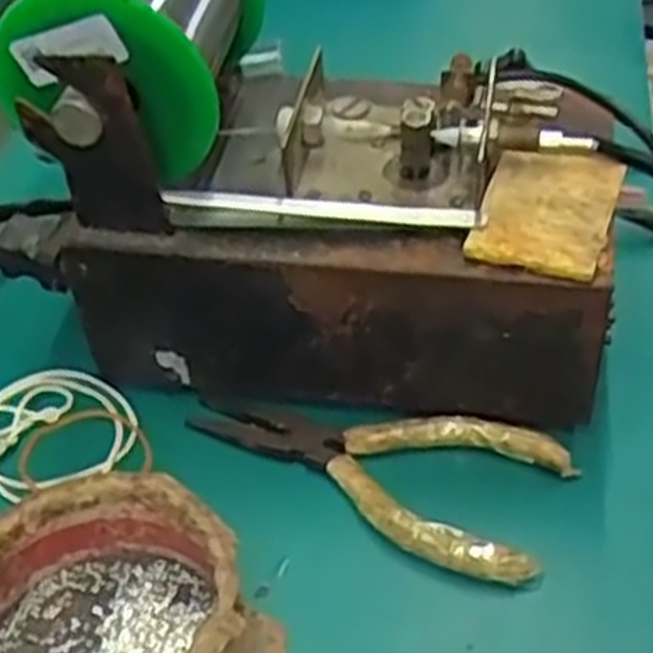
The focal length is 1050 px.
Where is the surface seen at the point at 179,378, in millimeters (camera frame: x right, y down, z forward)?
(-52, 19, 381)

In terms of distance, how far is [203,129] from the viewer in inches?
13.41

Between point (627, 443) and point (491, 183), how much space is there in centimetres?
10.2

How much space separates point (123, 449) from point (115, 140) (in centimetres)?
10.9

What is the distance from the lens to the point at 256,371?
376 millimetres

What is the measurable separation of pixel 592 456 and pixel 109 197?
182 millimetres

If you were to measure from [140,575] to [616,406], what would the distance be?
173 millimetres

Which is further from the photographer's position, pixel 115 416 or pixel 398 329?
pixel 115 416

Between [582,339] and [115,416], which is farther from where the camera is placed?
[115,416]

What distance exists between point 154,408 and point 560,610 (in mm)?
158

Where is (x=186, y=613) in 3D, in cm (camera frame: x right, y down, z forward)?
(-4.2, 8.6, 31.6)

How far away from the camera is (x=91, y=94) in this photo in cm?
31.5

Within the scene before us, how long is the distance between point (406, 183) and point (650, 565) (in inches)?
5.89

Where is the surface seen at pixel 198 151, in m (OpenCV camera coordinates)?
(-0.041, -0.056, 0.347)

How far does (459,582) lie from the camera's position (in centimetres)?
32.4

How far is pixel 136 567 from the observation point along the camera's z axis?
1.087 feet

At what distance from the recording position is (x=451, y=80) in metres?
0.38

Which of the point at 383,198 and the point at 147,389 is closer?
the point at 383,198

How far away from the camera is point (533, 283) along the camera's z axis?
322 mm

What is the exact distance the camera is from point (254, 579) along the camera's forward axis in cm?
33.2

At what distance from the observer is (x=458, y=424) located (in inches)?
14.15
